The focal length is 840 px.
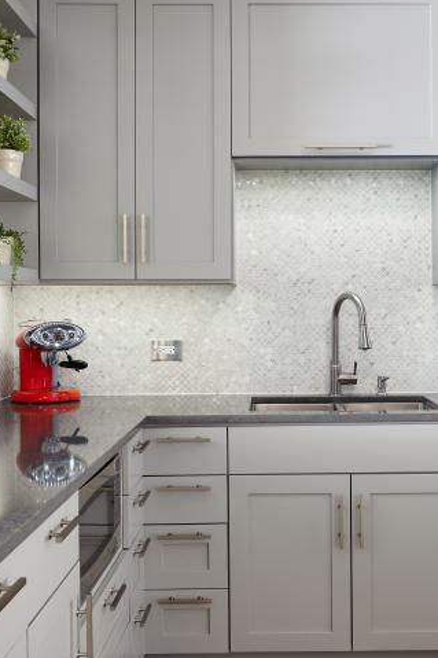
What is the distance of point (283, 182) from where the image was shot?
10.7 ft

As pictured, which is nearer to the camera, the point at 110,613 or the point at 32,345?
the point at 110,613

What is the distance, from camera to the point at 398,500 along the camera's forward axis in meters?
2.76

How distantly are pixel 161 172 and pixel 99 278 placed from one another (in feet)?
1.42

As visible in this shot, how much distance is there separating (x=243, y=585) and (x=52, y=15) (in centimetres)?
207

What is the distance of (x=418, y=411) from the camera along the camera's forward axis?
284 cm

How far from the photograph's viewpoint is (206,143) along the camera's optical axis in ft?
9.74

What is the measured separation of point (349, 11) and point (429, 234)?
0.90m

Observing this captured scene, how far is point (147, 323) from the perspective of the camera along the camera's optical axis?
3305 millimetres

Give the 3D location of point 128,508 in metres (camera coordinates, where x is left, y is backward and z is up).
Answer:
(0.26, -2.56, -0.53)

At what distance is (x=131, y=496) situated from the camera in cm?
261

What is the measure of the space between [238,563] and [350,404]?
75 centimetres

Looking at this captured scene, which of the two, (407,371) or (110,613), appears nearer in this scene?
(110,613)

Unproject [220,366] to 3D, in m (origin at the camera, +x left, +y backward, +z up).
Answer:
(-0.01, -3.30, -0.14)

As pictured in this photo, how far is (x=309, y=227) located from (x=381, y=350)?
56 cm

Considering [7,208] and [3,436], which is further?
[7,208]

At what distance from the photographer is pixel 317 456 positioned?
2.77 metres

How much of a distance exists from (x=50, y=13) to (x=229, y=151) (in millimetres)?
800

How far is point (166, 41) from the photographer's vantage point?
2.96 metres

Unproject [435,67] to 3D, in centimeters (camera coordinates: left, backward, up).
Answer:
(-77, -289, 93)

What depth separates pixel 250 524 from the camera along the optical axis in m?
2.81
